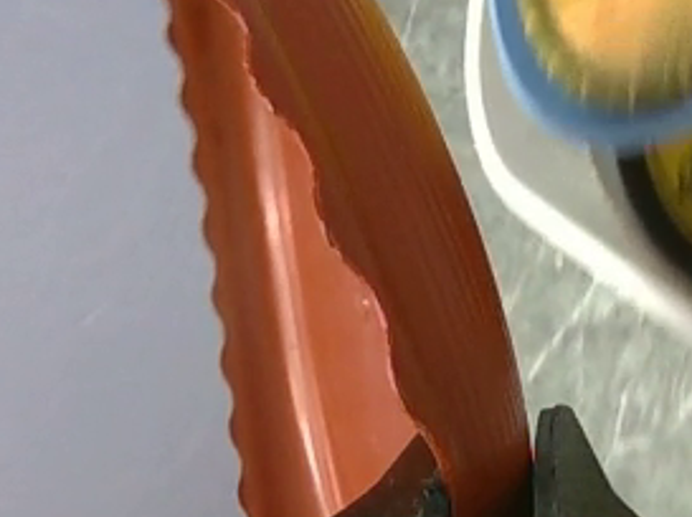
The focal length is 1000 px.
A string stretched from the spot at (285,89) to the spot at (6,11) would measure 68.0 cm.
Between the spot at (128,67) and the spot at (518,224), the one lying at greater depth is the spot at (128,67).
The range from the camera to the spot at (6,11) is 73.9 cm.
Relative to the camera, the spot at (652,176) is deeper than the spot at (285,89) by 16.0 cm.
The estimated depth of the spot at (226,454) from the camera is 83.1 cm.
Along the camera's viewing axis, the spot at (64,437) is 79.2 cm out.
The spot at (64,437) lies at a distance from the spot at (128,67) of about 27.8 cm.
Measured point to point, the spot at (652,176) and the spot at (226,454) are 61.4 cm apart.
